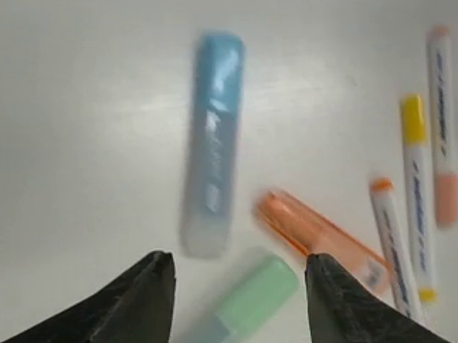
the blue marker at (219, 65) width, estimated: 2.3 cm
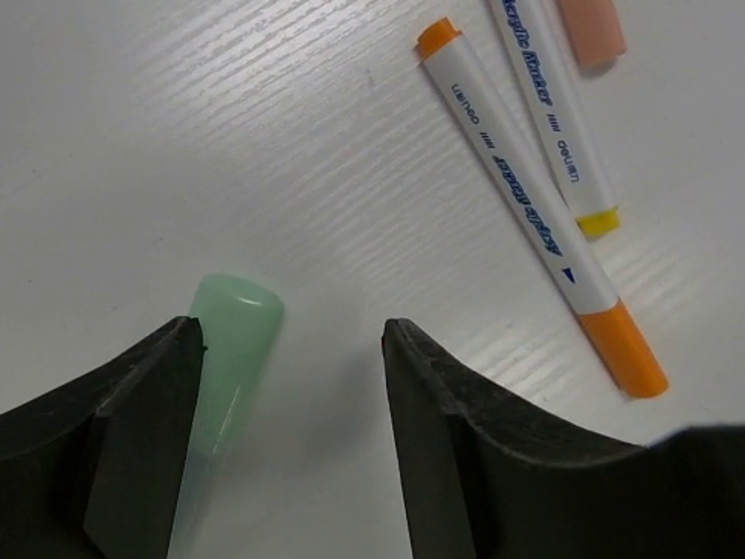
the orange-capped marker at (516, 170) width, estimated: 1.2 cm
